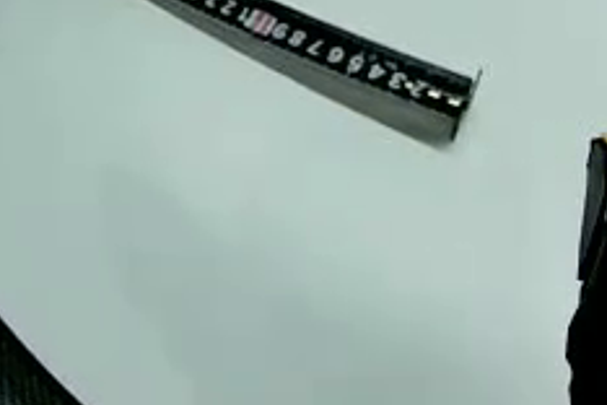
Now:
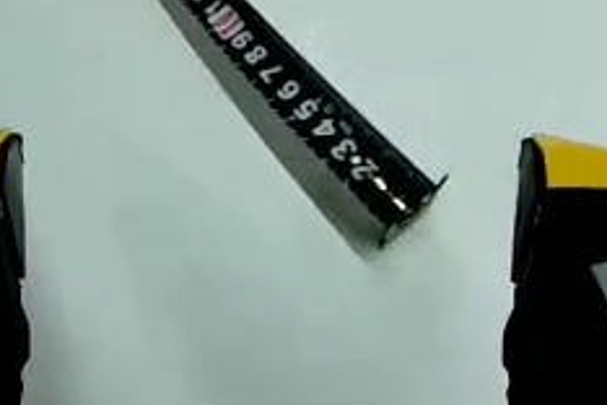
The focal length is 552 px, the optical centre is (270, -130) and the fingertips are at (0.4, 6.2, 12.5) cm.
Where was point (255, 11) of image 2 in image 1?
[282, 6]
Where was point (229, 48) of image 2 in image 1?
[273, 39]
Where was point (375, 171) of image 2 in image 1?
[426, 87]
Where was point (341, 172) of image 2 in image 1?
[404, 96]
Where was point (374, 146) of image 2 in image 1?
[419, 70]
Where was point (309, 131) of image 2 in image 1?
[366, 76]
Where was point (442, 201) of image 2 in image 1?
[482, 90]
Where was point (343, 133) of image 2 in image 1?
[392, 70]
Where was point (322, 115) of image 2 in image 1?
[370, 63]
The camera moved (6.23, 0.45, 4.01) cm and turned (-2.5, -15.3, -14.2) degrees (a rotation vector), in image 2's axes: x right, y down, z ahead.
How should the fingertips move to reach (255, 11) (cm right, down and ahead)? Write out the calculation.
In image 1: (282, 6)
Lens distortion: small
With the camera's turn undone = (282, 6) rotated by (2.5, 15.3, 14.2) degrees = (399, 2)
Parallax in x = 399 - 255 = 144 px
Pixels from centre = 399 - 270 = 129 px
Depth = (focal length × move right - pixels from centre × move ahead) / parallax = (552 × 6.23 - 129 × 4.01) / 144 = (3438.96 - 517.29) / 144 = 2921.67 / 144 = 20.3 cm
Right of the camera = (x - centre x) × depth / focal length = (255 - 270) × 20.3 / 552 = -0.6 cm
Down from the camera = (y - centre y) × depth / focal length = (11 - (-130)) × 20.3 / 552 = 5.2 cm
Offset = (right, down, depth) - fingertips = (-0.6, 5.2, 20.3) - (0.4, 6.2, 12.5) = (-1.0, -1.0, 7.8) cm
Would closing now pinch that exact spot? no
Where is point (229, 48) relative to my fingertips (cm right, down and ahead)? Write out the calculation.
In image 1: (273, 39)
Lens distortion: small
With the camera's turn undone = (273, 39) rotated by (2.5, 15.3, 14.2) degrees = (382, 31)
Parallax in x = 382 - 229 = 153 px
Pixels from centre = 382 - 270 = 112 px
Depth = (focal length × move right - pixels from centre × move ahead) / parallax = (552 × 6.23 - 112 × 4.01) / 153 = (3438.96 - 449.12) / 153 = 2989.84 / 153 = 19.5 cm
Right of the camera ≈ -1.5 cm
Down from the camera ≈ 6.5 cm
Offset = (right, down, depth) - fingertips = (-1.5, 6.5, 19.5) - (0.4, 6.2, 12.5) = (-1.9, 0.3, 7.0) cm
Would closing now pinch that exact spot? no
